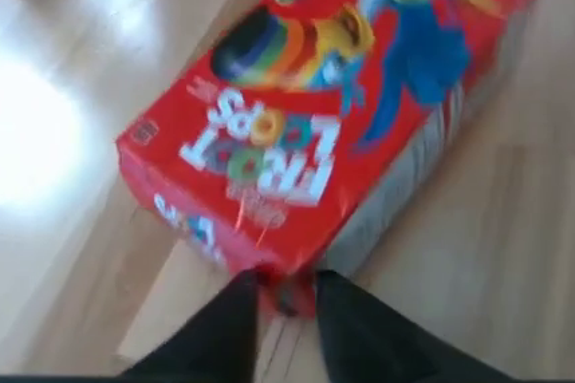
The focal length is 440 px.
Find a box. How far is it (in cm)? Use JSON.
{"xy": [282, 151], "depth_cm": 11.5}
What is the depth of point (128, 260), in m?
0.156
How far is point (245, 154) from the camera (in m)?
0.116
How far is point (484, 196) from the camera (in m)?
0.137
